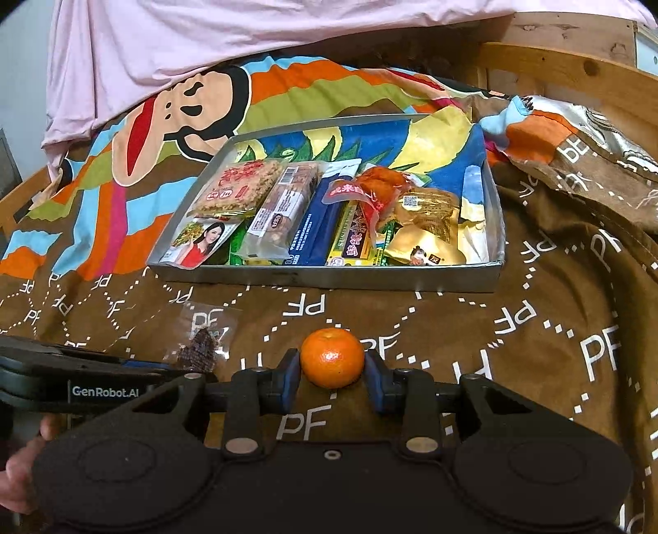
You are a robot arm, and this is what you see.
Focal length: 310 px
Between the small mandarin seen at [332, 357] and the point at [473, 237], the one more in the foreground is the small mandarin seen at [332, 357].
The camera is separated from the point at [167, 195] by 15.1 in.
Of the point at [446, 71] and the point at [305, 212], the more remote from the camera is the point at [446, 71].
